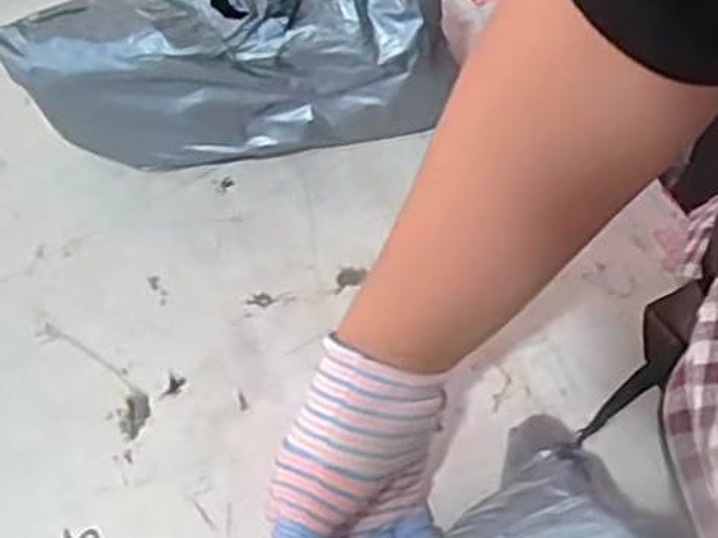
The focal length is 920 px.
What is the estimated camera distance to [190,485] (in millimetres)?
524

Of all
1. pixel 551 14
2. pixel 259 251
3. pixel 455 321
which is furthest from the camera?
pixel 259 251

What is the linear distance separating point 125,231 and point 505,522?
1.079 feet

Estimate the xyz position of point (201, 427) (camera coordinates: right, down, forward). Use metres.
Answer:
(-0.088, 0.091, 0.541)

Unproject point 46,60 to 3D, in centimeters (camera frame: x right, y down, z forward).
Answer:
(-18.6, -12.6, 58.2)

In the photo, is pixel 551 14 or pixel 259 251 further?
pixel 259 251

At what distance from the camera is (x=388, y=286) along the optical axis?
0.42 m

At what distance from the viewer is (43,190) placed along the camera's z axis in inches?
25.52

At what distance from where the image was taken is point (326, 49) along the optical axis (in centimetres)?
56.5

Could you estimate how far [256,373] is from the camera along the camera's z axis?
0.55 meters

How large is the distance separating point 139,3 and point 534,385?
0.33m

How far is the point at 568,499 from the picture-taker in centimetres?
40.9

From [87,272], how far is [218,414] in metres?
0.14

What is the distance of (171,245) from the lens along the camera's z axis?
60.8 cm

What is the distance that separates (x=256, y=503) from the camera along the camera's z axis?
51.3cm

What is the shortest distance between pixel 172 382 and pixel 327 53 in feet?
0.71

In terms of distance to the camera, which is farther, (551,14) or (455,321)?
(455,321)

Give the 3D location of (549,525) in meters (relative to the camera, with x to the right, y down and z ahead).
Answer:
(0.086, 0.115, 0.404)

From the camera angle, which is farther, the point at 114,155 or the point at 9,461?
the point at 114,155

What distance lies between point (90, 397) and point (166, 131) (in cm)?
17.3

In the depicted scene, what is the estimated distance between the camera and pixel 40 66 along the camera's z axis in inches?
23.02

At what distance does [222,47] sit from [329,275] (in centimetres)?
15.2

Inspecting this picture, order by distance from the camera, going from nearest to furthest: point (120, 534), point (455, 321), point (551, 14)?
point (551, 14) → point (455, 321) → point (120, 534)
